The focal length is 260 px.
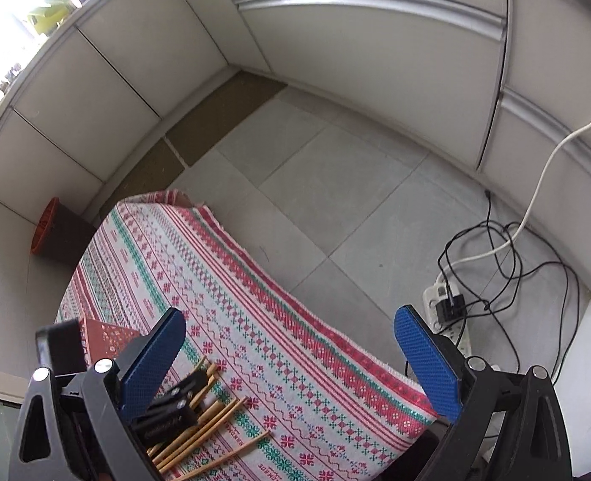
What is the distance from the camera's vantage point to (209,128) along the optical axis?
92.4 centimetres

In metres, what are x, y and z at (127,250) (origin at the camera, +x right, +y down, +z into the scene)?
(-0.307, 0.019, 0.408)

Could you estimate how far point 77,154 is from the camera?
0.774 metres

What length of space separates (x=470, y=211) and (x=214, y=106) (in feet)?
3.402

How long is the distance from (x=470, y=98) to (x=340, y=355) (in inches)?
16.49

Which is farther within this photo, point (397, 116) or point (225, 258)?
point (397, 116)

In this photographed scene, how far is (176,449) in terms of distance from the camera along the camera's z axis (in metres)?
0.230

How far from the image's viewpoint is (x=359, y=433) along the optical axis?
18.8 centimetres

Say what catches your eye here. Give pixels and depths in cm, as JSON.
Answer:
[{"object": "basket", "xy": [107, 335], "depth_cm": 26.1}, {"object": "chopsticks", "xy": [206, 424], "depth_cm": 23.2}]

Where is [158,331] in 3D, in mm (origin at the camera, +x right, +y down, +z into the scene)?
(-51, 34, 84)

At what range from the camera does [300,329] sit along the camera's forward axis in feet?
0.861

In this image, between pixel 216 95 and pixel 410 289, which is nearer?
pixel 410 289

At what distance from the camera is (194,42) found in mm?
801

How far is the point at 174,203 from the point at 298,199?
29.4 centimetres

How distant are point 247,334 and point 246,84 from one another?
3.483 ft

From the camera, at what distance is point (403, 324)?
0.103 m

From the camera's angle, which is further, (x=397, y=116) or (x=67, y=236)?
(x=67, y=236)

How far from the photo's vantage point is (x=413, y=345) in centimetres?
9.1
